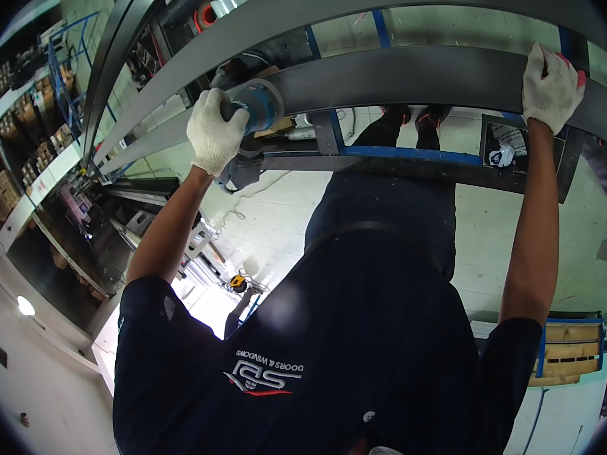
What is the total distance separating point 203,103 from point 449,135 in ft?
3.87

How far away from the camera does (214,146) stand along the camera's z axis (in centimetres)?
34.8

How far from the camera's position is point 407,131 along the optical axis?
1.01 m

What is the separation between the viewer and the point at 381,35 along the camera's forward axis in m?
0.64

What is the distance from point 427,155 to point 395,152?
0.07 meters

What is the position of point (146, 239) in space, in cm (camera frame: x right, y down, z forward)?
(-23.3, 1.9, 29.0)

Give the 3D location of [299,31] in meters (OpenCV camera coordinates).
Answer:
(-0.009, -0.389, 0.343)

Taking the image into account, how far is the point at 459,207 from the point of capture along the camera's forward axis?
4.017 feet

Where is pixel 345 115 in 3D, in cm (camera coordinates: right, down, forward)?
(23.1, -61.7, 117.4)

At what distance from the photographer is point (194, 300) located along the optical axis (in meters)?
4.88

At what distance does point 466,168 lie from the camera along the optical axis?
0.39 m

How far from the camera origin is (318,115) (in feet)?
1.60

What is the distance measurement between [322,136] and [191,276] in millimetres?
4803

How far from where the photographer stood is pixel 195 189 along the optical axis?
0.34 m

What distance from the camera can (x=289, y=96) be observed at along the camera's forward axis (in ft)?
1.38
